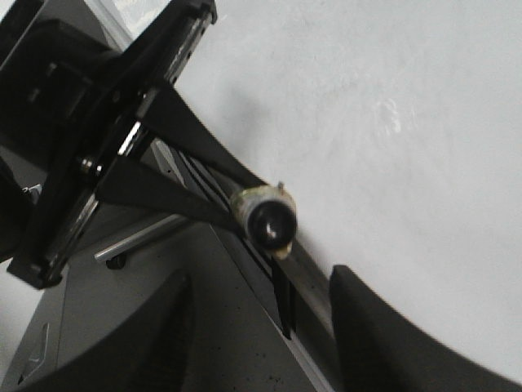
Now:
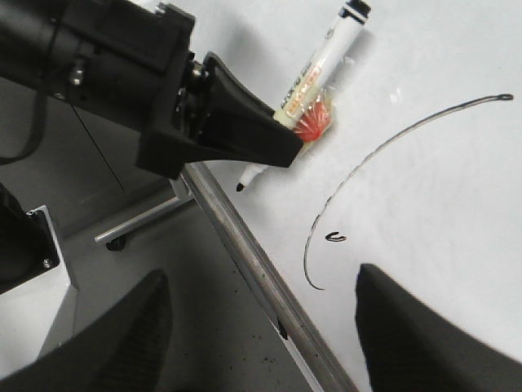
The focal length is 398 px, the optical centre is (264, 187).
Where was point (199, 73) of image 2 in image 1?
moved
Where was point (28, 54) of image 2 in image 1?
moved
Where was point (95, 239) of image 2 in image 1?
[95, 257]
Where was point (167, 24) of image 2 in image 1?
moved
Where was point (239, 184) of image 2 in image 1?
hidden
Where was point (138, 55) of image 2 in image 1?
moved
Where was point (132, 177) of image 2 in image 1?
hidden
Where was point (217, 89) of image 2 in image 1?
moved
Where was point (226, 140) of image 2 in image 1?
moved
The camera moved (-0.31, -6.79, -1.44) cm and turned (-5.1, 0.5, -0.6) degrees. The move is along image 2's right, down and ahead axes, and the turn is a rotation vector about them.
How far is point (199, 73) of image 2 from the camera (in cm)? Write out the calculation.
In image 1: it moved, so can't triangulate
Estimated depth: about 23.0 cm
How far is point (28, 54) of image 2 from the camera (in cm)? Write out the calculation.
In image 1: it moved, so can't triangulate
Estimated depth: about 18.9 cm
